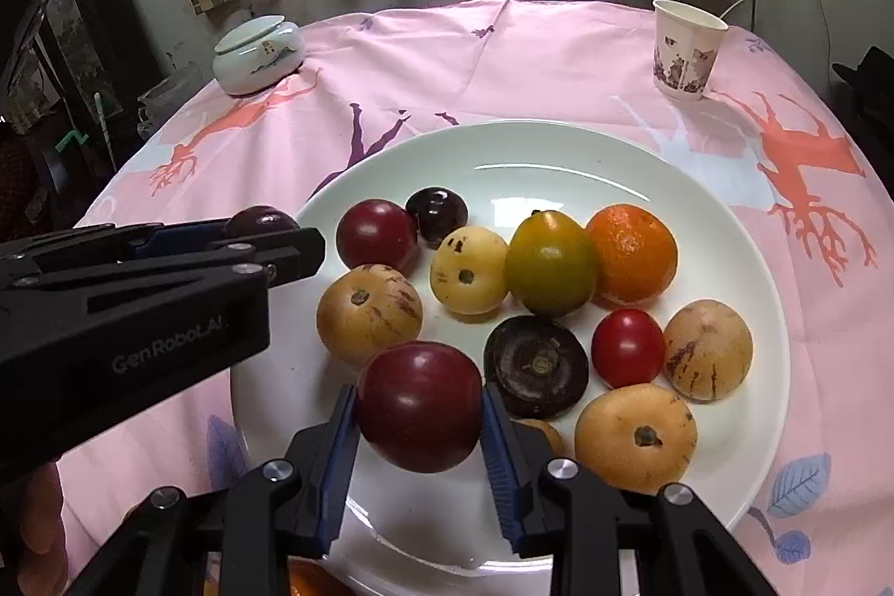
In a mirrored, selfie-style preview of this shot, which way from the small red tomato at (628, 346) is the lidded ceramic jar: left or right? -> right
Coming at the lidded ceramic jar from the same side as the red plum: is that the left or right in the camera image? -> right
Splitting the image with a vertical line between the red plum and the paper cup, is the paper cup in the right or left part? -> right
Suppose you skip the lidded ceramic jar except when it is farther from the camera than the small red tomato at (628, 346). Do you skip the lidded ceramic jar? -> no
